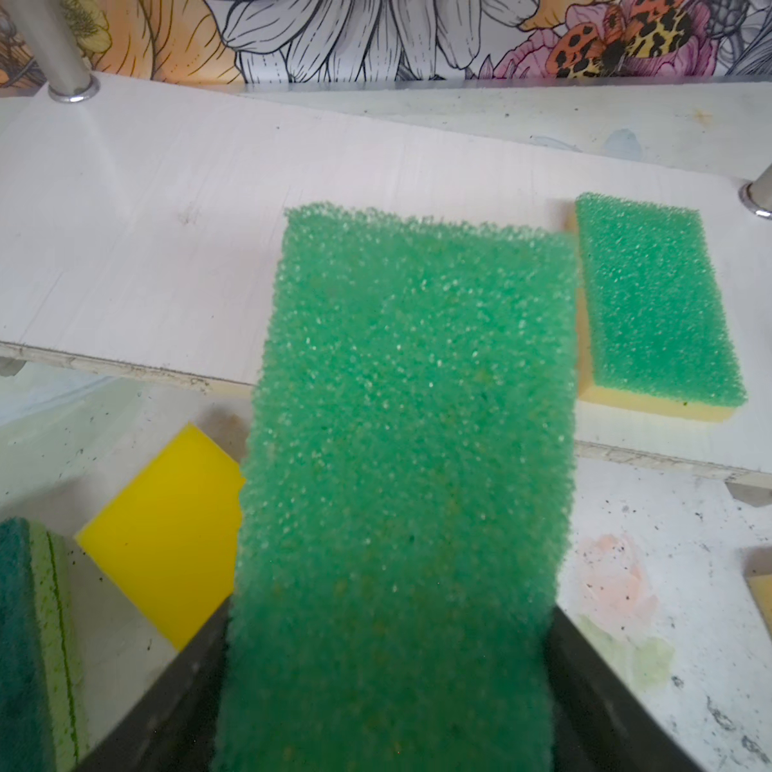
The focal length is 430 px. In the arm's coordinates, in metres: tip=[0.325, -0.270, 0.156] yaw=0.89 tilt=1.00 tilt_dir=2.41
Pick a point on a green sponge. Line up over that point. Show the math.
Green sponge: at (406, 496)
Going straight down, the gripper lands at: (385, 623)
Error right in the image ~ 0.002 m
Error up in the image ~ 0.020 m
Image right, in the arm's axes = (cos(yaw), sin(yaw)) = (cos(0.89), sin(0.89)) = (0.629, 0.777)
Image up, in the arm's axes = (-sin(yaw), cos(yaw)) = (-0.777, 0.629)
Move = error right * image right + error up * image up = 0.002 * (0.629, 0.777) + 0.020 * (-0.777, 0.629) = (-0.014, 0.014) m
New position = tip + move = (0.325, -0.270) + (-0.014, 0.014) = (0.311, -0.256) m
Length of the move = sqrt((-0.014)**2 + 0.014**2) = 0.01980 m
Lined up before the move (within 0.02 m)? 0.01980 < 0.02, so yes
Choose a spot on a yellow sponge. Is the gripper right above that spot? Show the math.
Yellow sponge: at (161, 537)
Going straight down, the gripper lands at: (385, 623)
Error right in the image ~ -0.095 m
Error up in the image ~ 0.038 m
Image right, in the arm's axes = (cos(yaw), sin(yaw)) = (cos(0.89), sin(0.89)) = (0.629, 0.777)
Image up, in the arm's axes = (-sin(yaw), cos(yaw)) = (-0.777, 0.629)
Move = error right * image right + error up * image up = -0.095 * (0.629, 0.777) + 0.038 * (-0.777, 0.629) = (-0.089, -0.050) m
New position = tip + move = (0.325, -0.270) + (-0.089, -0.050) = (0.236, -0.320) m
Length of the move = sqrt((-0.089)**2 + (-0.050)**2) = 0.102 m
Lined up (within 0.02 m)? 0.102 >= 0.02, so no
